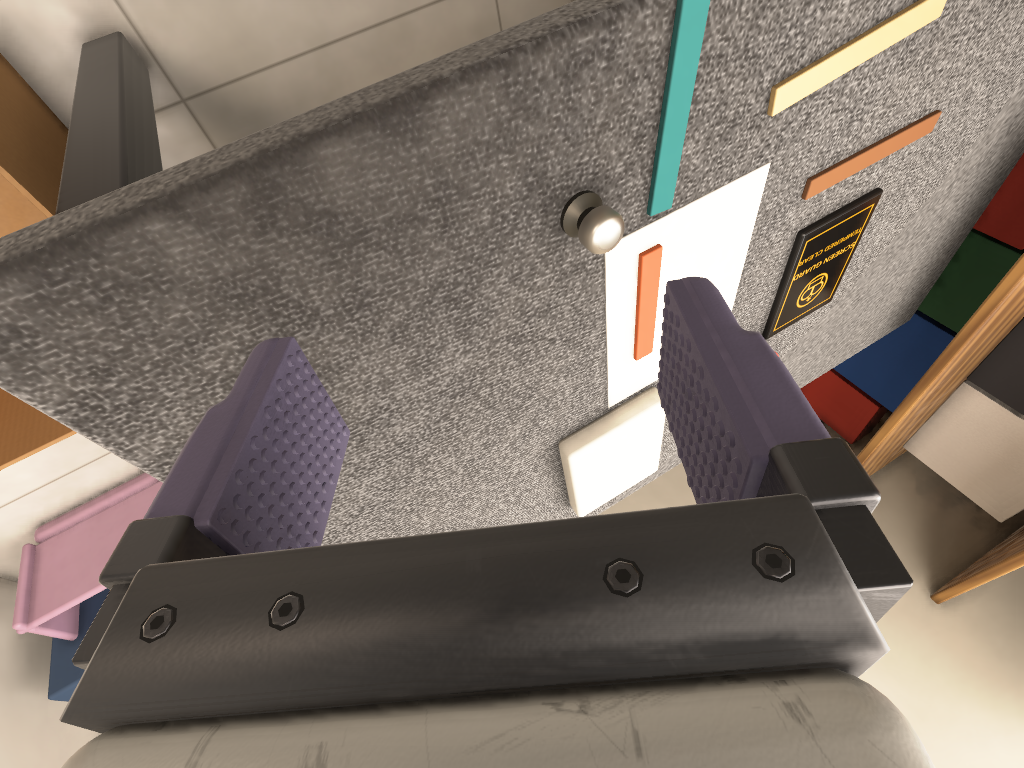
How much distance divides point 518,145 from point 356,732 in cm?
40.0

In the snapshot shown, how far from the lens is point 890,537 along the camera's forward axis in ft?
4.838

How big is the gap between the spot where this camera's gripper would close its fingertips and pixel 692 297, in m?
0.053

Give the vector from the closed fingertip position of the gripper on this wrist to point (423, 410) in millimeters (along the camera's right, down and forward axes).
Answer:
(-91, 34, 410)

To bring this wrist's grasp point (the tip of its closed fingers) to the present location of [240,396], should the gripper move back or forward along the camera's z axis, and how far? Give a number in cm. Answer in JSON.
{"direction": "back", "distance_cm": 2.5}

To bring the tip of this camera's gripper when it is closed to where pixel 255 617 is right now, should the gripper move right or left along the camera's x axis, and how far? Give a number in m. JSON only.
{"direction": "left", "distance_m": 0.027}

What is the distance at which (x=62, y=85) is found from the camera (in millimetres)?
751

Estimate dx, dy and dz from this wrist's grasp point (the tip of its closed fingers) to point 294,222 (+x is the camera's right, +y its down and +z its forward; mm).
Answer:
(-145, -107, 210)

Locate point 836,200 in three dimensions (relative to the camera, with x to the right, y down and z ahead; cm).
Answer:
(43.9, -24.8, 66.5)

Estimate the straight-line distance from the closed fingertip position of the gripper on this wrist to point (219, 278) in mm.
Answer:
296

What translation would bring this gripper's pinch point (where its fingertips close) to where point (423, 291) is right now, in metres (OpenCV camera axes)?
(-0.072, -0.077, 0.303)

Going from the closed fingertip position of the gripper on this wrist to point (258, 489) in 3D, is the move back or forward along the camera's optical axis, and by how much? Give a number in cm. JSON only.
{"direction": "back", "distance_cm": 3.3}

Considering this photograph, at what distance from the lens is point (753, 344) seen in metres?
0.094

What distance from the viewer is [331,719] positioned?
55 mm

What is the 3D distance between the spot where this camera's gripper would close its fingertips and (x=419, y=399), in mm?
406

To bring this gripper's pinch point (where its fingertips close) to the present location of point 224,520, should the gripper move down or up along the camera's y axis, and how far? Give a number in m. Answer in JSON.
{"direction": "down", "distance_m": 0.029}

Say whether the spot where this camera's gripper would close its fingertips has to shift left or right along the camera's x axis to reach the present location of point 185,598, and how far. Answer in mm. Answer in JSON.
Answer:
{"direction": "left", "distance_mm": 38}

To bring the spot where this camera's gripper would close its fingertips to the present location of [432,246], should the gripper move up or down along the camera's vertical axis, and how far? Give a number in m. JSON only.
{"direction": "up", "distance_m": 0.109}

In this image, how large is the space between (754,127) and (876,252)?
0.511 m

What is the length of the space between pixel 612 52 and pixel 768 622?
42.2 cm
